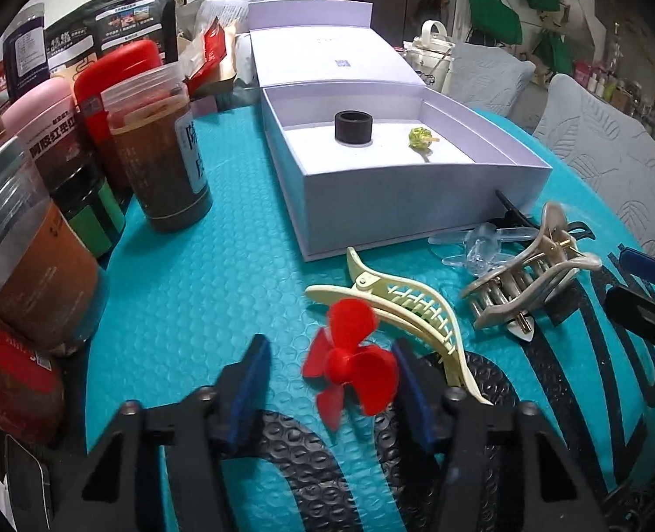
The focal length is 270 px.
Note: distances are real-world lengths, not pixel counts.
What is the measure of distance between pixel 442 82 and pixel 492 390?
0.54 metres

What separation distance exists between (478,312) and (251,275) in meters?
0.13

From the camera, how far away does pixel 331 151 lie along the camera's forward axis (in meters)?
0.25

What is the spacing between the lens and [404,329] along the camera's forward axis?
126 millimetres

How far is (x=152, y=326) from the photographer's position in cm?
12.9

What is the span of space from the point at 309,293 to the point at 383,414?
0.225ft

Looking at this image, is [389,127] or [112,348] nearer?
[112,348]

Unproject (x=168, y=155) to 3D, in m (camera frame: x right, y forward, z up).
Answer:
(-0.100, 0.138, 0.071)

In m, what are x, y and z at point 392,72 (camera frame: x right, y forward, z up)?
(0.089, 0.289, 0.264)

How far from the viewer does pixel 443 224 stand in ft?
0.56

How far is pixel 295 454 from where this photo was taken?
92 mm

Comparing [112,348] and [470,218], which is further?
[470,218]

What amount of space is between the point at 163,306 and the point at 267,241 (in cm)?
7.8

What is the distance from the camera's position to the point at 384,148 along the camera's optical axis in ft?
0.86

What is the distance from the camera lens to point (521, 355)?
11.9 centimetres

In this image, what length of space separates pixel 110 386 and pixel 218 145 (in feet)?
0.86

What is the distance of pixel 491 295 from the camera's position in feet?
0.42

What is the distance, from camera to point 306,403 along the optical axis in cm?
10.8

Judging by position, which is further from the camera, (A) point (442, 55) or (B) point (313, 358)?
(A) point (442, 55)

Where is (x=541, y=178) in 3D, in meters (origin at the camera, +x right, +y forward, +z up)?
(0.183, 0.167, 0.076)

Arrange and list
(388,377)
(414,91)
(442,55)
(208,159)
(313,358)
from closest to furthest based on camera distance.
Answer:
(388,377) → (313,358) → (208,159) → (414,91) → (442,55)

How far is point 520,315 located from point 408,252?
0.08 metres

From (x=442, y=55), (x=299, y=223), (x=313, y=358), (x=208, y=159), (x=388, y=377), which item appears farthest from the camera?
(x=442, y=55)
